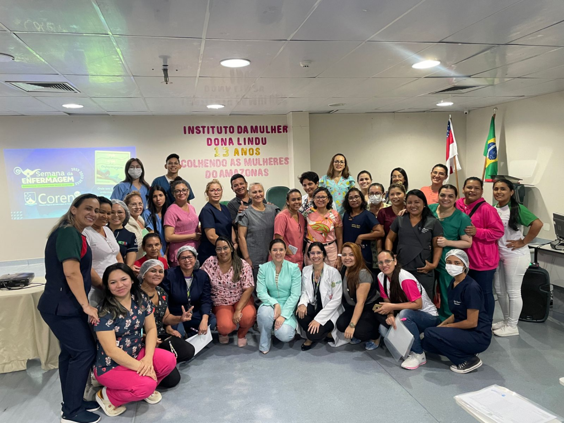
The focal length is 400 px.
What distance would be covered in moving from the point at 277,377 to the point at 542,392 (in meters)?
1.84

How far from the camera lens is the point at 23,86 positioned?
14.2ft

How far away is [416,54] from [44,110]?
5490mm

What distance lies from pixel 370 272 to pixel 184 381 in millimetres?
1810

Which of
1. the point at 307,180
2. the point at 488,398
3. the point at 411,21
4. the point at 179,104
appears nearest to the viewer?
the point at 488,398

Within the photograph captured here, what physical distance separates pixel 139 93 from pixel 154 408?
3681mm

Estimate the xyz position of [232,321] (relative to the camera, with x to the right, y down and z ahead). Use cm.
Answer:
(-45, 99, 360)

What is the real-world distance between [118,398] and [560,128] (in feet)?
22.2

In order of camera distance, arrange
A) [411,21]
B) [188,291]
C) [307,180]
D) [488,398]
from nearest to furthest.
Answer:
[488,398], [411,21], [188,291], [307,180]

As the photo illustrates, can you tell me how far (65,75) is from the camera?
3.91 metres

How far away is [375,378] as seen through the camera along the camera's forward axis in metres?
2.99

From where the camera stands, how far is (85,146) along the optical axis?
6875 mm

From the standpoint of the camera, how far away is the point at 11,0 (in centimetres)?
216

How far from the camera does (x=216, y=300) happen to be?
3645 millimetres

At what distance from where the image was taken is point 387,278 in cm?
335

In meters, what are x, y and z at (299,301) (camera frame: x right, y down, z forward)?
(0.16, 0.81, 3.59)

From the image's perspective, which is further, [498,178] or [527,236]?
[498,178]

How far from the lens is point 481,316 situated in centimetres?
300

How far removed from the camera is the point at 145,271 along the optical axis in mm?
3055

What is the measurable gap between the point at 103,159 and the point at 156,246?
14.1ft

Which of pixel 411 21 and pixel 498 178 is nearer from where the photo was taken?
pixel 411 21

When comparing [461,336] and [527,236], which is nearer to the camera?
[461,336]

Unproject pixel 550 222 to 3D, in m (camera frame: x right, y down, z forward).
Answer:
(4.28, 0.17, 6.35)
